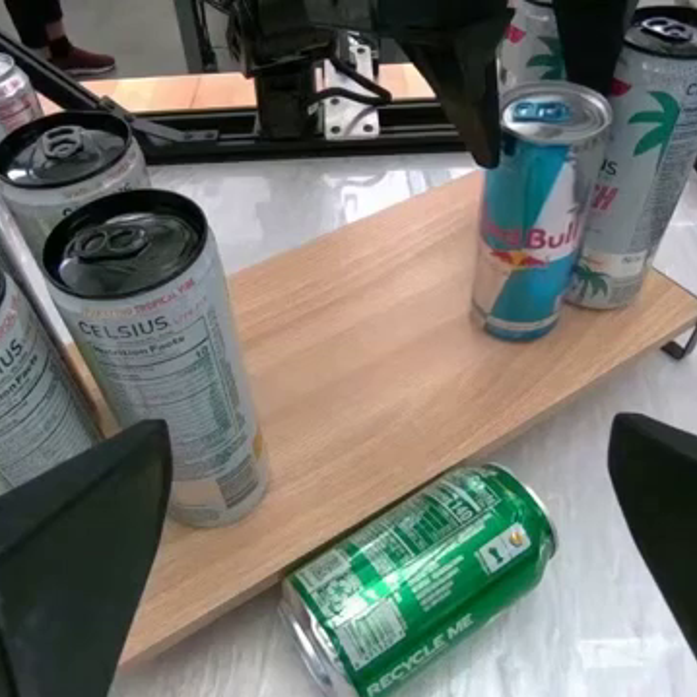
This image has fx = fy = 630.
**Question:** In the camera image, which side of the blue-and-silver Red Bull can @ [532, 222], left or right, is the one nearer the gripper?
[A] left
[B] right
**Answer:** [A]

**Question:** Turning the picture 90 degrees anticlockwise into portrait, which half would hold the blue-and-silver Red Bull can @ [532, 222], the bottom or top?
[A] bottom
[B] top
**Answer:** [B]

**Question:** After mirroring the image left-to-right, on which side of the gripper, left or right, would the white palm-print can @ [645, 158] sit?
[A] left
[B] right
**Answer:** [A]

